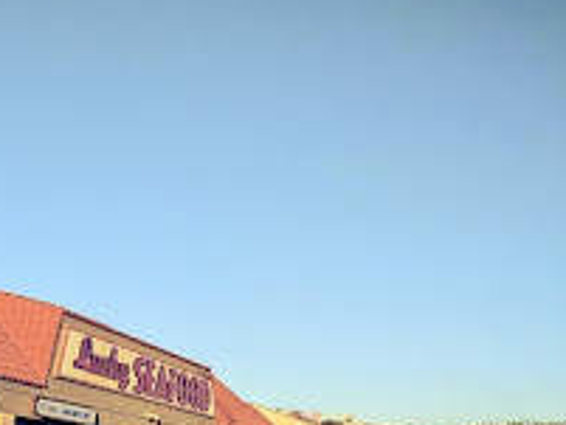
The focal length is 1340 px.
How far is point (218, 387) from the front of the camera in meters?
59.6

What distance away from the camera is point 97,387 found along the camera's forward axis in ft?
131

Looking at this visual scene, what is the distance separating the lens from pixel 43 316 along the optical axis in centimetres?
3773

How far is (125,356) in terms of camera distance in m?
43.3

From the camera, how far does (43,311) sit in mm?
37916

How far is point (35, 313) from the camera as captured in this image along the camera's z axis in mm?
37773
